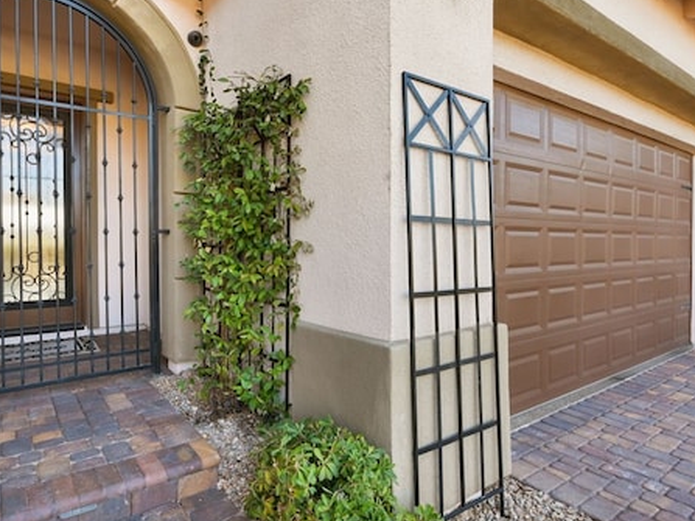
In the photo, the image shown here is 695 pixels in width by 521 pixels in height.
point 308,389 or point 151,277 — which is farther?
point 151,277

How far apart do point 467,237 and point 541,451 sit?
5.10 feet

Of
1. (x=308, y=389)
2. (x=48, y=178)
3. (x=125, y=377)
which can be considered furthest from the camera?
(x=48, y=178)

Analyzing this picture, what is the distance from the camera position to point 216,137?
2.82 meters

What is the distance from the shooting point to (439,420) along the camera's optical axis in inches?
82.1

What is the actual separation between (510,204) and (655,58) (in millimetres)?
1836

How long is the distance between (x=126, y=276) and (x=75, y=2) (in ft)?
7.93

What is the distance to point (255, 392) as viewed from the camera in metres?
2.52

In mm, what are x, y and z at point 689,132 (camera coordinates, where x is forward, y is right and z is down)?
(5302, 3943, -1488)

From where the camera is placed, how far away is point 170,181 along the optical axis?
10.6 feet

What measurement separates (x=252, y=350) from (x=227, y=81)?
5.88 feet

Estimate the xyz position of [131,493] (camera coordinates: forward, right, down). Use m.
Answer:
(1.93, -0.97, 1.04)

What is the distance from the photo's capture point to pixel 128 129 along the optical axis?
4.13 meters

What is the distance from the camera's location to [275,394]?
8.34 feet

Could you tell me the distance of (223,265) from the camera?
8.54 feet

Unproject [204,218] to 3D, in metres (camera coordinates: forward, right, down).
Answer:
(2.79, -0.94, -0.28)

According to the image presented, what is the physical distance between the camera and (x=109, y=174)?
4.12 metres

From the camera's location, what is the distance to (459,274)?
222 cm

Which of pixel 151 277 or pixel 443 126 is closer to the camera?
pixel 443 126

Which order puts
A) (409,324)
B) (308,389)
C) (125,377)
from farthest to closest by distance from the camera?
(125,377) > (308,389) > (409,324)

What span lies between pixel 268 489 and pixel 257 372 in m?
0.77

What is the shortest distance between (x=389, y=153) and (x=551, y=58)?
86.1 inches

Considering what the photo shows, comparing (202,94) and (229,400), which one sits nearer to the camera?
(229,400)
